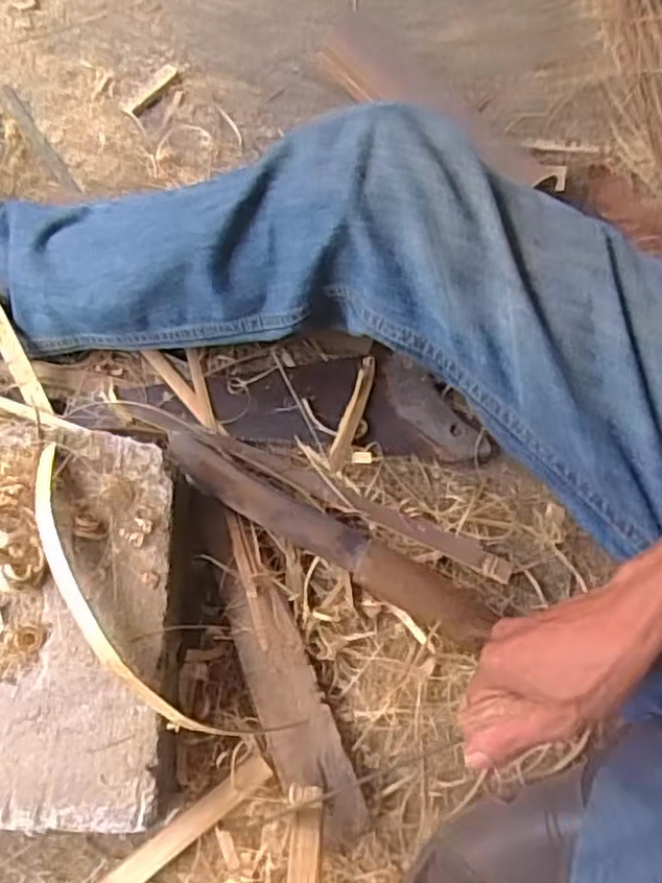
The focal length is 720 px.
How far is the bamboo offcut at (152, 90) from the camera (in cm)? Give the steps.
Opposite edges: (127, 113), (178, 66)
True span ≈ 7.7 cm
Span in the image = √((178 - 127)² + (113 - 66)²) = 69 px
Depth = focal length · true span / span in the image = 720 · 7.7 / 69 = 80.3 cm
